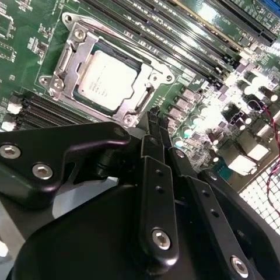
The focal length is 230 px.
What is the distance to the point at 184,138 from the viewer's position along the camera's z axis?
23.7cm

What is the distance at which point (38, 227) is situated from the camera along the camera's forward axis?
0.065 m

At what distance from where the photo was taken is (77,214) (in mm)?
69

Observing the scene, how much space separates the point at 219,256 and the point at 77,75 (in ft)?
0.553

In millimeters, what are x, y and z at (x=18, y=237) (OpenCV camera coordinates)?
(-33, 26, 61)

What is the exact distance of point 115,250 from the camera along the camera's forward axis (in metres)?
0.064

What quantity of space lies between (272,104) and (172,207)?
0.608ft

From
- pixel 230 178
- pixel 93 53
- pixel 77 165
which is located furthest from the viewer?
pixel 230 178

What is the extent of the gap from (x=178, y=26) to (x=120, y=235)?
16.5 cm

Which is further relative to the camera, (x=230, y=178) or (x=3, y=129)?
(x=230, y=178)

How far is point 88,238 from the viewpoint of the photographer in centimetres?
6.4

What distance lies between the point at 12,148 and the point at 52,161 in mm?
13

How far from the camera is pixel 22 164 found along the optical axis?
0.226ft

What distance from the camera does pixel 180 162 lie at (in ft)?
0.404

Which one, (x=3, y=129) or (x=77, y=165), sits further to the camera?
(x=3, y=129)

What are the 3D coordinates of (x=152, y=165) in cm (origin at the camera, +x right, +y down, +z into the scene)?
(0.5, 1.1, 9.8)

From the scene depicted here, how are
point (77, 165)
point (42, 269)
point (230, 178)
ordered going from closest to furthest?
point (42, 269)
point (77, 165)
point (230, 178)

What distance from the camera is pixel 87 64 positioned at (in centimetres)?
18.7

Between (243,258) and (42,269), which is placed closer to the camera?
(42,269)

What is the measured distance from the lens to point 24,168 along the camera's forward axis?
0.068 metres

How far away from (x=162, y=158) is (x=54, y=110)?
136mm

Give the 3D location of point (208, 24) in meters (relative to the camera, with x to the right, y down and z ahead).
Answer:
(0.053, -0.090, 0.180)

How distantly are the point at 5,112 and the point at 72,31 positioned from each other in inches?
4.03
